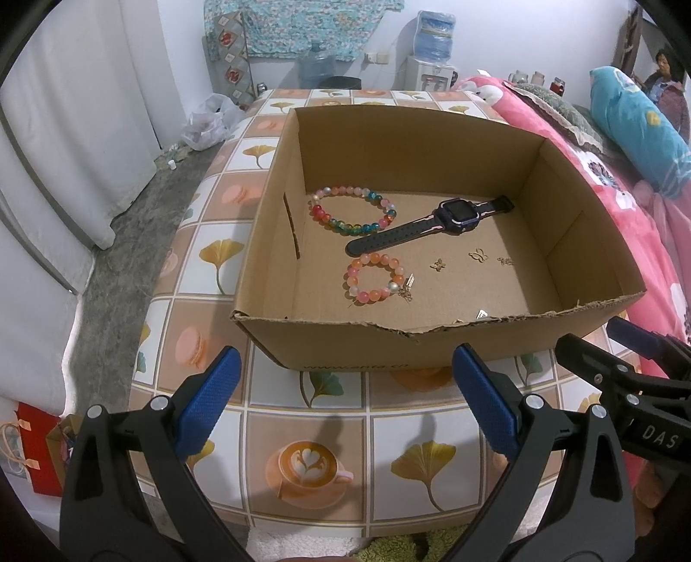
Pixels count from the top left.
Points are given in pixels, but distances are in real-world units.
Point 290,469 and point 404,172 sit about 32 centimeters from each other.
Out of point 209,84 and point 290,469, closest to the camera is point 290,469.
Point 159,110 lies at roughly 106 centimeters from the camera.
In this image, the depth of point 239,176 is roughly 33 centimeters.
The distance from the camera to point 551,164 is 22 centimeters.
